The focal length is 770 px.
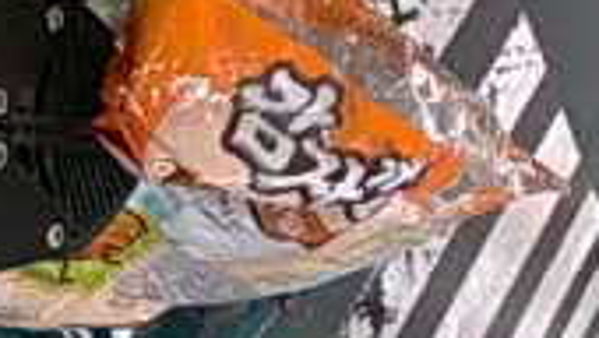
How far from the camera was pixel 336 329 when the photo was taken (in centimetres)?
236.9

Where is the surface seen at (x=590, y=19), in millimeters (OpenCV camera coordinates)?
(1185, -610, 2976)

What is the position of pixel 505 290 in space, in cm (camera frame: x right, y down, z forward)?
(94.1, 55.4, 342.8)

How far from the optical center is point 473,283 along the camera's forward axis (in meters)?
3.09

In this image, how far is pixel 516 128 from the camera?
2.82 m

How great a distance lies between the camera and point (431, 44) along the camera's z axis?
215.0cm

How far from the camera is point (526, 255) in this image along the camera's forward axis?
346.2 centimetres

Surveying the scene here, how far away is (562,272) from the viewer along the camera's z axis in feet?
13.15

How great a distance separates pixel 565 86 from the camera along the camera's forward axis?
3053 mm

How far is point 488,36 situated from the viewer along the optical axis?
2.39 metres

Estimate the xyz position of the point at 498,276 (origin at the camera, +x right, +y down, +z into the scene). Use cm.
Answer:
(87.4, 47.0, 329.7)

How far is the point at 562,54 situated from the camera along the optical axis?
2.89 metres
